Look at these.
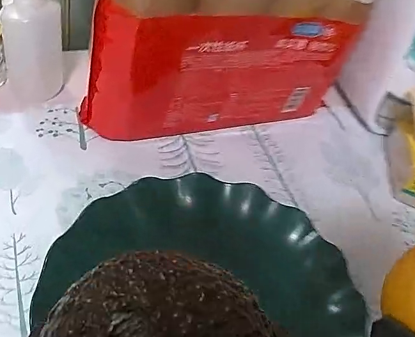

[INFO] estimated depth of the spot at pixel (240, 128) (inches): 16.9
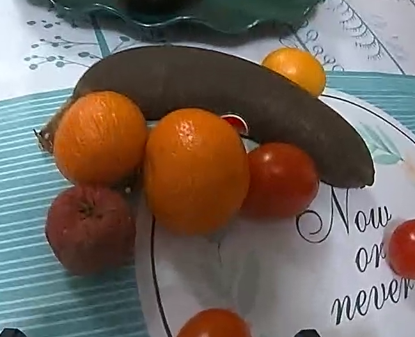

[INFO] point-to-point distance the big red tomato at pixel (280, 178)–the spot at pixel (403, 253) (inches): 2.7
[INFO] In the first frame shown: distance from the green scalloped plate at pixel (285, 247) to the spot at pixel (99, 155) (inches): 7.4
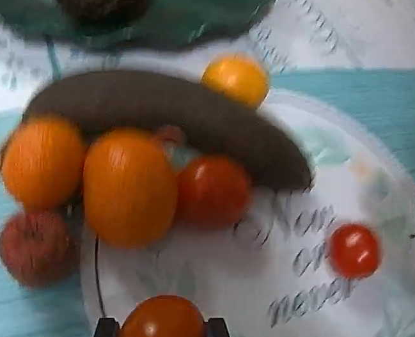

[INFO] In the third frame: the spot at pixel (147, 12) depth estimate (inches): 9.8
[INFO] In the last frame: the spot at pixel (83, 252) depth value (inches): 6.4
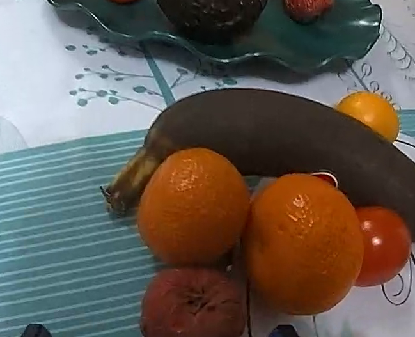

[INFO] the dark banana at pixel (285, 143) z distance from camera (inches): 6.0
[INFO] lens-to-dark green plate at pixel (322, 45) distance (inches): 9.1
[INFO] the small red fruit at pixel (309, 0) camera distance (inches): 9.1
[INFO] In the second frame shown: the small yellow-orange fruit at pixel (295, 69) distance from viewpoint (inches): 7.6
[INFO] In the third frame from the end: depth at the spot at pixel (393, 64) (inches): 10.6
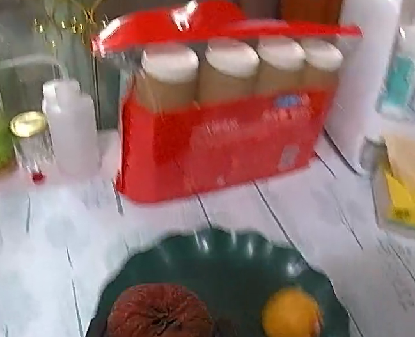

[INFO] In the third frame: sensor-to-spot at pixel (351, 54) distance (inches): 11.0
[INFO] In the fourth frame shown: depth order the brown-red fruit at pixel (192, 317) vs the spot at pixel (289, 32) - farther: spot at pixel (289, 32)
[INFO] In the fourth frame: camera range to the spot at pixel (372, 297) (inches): 5.9
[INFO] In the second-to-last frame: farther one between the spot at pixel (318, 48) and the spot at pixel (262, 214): spot at pixel (318, 48)
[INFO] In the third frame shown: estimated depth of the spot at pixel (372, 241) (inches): 6.8
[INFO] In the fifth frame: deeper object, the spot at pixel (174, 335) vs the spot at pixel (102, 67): spot at pixel (102, 67)
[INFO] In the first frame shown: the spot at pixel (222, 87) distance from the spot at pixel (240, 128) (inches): 3.2
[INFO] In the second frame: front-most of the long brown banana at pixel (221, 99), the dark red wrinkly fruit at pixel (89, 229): dark red wrinkly fruit
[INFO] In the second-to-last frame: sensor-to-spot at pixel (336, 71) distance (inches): 9.2
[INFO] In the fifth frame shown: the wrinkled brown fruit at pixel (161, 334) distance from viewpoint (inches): 3.9
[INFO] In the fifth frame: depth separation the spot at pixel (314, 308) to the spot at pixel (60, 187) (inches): 6.6
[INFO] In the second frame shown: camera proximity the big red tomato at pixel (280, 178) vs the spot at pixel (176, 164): spot at pixel (176, 164)
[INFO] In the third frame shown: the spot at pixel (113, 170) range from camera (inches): 5.6
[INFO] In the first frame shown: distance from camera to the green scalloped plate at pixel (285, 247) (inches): 12.4
